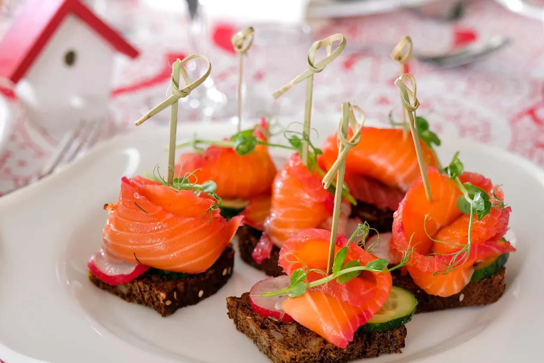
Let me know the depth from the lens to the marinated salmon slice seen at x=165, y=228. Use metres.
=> It's 0.321 metres away.
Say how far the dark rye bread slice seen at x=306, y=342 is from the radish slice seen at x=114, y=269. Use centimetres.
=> Close to 8.1 centimetres.
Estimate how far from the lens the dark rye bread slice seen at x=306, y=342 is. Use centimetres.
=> 29.5 centimetres, roughly.
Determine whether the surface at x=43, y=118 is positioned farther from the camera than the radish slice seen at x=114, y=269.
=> yes
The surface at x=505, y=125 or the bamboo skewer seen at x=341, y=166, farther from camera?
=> That's the surface at x=505, y=125.
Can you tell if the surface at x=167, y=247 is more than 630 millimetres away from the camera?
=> no
